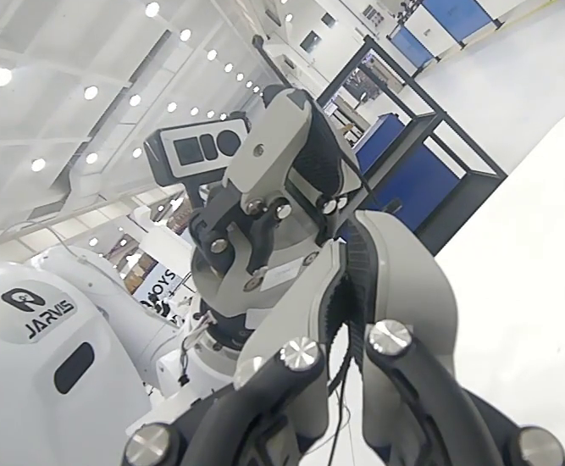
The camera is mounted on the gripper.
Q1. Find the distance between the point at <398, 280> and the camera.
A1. Approx. 0.099 m

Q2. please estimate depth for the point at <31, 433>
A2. Approx. 0.339 m

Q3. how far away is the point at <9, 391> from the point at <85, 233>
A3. Approx. 6.571 m

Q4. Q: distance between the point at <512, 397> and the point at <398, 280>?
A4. Approx. 0.454 m

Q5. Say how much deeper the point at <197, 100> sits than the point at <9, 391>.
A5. Approx. 6.412 m

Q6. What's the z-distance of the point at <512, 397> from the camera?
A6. Approx. 0.438 m

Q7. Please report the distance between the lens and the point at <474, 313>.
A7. Approx. 0.600 m

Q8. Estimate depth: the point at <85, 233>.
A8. Approx. 6.359 m

